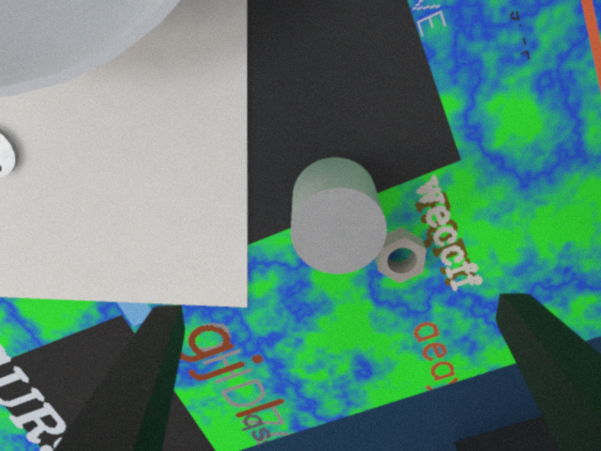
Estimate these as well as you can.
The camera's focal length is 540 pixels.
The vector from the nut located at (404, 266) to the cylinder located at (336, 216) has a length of 2 inches.
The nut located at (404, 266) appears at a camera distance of 9 inches.
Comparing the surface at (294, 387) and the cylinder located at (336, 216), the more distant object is the surface at (294, 387).
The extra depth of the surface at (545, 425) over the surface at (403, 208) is 36 inches.
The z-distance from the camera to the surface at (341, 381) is 11 inches.
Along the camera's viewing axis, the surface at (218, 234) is 9 inches out.
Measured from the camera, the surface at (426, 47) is 8 inches away.
